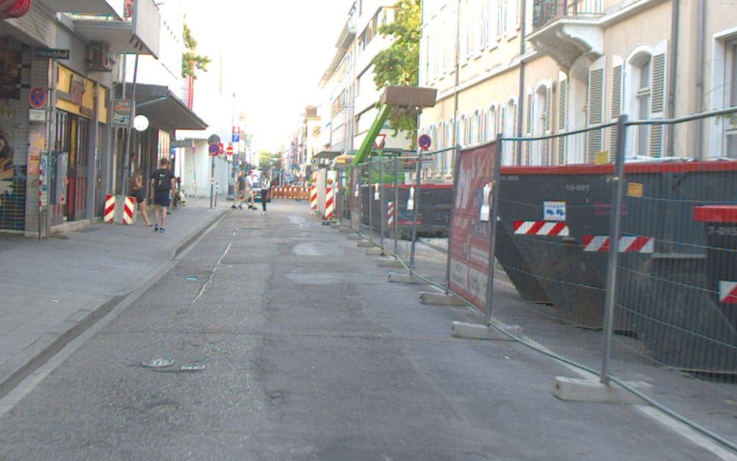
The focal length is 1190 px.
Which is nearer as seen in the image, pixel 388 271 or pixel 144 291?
pixel 144 291

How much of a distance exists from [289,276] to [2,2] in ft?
20.7

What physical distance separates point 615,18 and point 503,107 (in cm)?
1250

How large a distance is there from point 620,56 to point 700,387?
15417mm

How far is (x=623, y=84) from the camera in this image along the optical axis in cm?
2404

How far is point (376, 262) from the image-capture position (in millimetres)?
24006

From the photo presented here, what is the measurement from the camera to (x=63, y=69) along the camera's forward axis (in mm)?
25744

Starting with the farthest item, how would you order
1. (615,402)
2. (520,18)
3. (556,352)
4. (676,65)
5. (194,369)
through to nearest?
(520,18) > (676,65) > (556,352) > (194,369) > (615,402)

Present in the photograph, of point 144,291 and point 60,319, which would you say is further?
point 144,291

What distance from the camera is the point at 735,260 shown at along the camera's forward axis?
6892mm

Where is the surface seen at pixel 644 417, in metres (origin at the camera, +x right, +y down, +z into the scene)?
(1.85, 1.19, 8.21)

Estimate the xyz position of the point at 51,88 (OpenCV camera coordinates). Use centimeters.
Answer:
(-653, -276, 2406)

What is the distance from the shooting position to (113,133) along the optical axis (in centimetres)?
3399

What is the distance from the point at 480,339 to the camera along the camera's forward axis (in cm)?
1226

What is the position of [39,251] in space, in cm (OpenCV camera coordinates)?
(-613, 39, 2188)

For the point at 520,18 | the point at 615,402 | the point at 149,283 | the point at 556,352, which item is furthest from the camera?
the point at 520,18

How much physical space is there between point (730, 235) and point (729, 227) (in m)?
0.11

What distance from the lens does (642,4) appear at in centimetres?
2266

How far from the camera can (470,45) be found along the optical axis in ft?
140

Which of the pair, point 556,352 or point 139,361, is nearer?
point 139,361

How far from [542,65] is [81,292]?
18.5 meters

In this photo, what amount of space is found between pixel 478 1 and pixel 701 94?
22.0 m

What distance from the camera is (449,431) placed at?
7387 millimetres
